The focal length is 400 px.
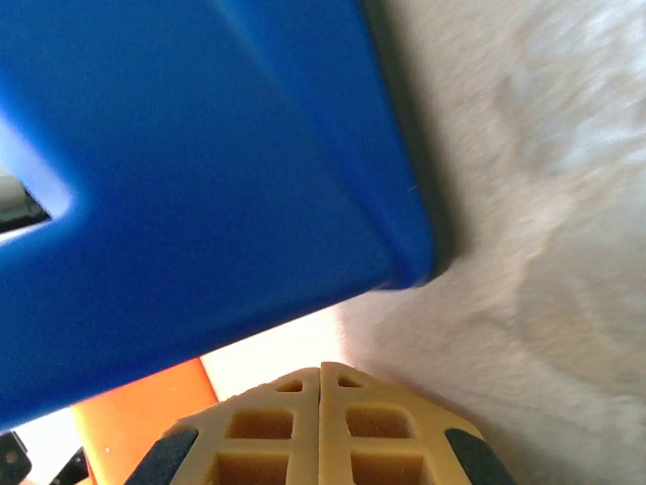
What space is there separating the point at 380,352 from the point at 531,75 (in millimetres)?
60

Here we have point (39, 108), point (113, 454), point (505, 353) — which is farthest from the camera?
point (113, 454)

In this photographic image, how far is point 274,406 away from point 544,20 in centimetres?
6.9

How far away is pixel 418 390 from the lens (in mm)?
78

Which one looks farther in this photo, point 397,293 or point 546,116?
point 397,293

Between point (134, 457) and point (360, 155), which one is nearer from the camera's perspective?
point (360, 155)

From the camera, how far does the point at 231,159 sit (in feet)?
0.136

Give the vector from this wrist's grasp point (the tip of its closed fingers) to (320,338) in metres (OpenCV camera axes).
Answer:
(-0.001, -0.008, 0.011)

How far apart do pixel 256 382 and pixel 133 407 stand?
10.7 cm

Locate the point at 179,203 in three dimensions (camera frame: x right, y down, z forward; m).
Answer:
(-0.014, -0.004, 0.039)

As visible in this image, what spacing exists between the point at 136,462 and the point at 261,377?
120 millimetres

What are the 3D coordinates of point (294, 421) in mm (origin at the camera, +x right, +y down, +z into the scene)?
(-5, 31, 68)

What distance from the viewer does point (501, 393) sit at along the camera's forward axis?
0.061 metres

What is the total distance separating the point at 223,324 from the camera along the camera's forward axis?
0.042m

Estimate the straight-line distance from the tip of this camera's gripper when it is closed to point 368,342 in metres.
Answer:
0.017

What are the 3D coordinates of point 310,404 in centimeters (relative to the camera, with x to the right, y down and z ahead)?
(-0.2, 3.0, 7.2)

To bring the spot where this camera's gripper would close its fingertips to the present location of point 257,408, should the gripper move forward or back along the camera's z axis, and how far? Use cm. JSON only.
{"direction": "back", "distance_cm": 2.2}

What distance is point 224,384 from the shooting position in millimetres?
218

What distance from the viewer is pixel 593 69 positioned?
38mm

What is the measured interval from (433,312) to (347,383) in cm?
2.7

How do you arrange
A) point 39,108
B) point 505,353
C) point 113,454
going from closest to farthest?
1. point 39,108
2. point 505,353
3. point 113,454

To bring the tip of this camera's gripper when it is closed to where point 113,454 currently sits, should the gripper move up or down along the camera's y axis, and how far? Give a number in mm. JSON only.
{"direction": "down", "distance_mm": 83}

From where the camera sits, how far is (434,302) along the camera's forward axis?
0.066m

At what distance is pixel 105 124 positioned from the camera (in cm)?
3.6

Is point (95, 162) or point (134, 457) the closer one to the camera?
point (95, 162)

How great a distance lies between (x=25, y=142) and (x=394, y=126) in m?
0.039

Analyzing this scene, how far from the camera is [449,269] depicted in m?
0.061
